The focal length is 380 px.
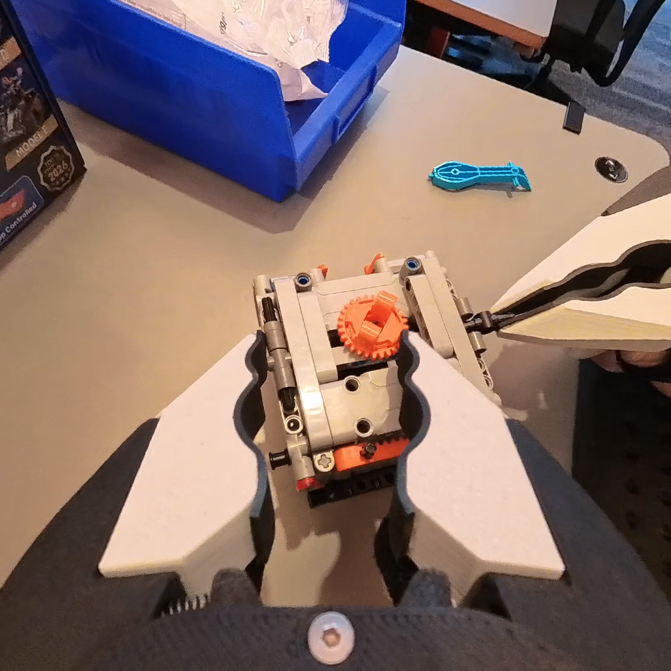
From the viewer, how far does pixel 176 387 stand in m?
0.23

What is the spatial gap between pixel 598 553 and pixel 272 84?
0.832ft

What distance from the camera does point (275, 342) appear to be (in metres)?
0.14

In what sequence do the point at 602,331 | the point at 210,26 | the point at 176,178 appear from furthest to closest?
the point at 176,178 → the point at 210,26 → the point at 602,331

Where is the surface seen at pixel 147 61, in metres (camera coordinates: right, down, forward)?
(-0.118, -0.168, 0.256)

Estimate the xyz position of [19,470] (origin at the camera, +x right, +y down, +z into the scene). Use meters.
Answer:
(-0.174, 0.076, 0.199)

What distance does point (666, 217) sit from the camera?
164 mm

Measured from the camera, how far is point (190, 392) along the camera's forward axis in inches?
3.91

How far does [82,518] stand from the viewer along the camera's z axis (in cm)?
6.5

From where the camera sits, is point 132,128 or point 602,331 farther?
point 132,128

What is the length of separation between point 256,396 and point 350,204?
0.849 ft

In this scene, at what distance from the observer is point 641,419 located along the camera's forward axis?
0.818 feet

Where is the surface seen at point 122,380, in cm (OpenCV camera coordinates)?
(-13.3, 3.0, 23.1)

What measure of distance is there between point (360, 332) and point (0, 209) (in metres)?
0.26

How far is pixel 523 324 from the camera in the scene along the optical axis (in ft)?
0.51

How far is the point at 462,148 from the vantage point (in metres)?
0.38

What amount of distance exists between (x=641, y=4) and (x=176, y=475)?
243.3 cm

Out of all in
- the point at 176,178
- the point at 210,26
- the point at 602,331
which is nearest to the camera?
the point at 602,331

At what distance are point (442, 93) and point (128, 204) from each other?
0.33 metres

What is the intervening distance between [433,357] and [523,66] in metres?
2.71

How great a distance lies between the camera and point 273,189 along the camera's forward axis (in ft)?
0.99

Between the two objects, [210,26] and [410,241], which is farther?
[410,241]
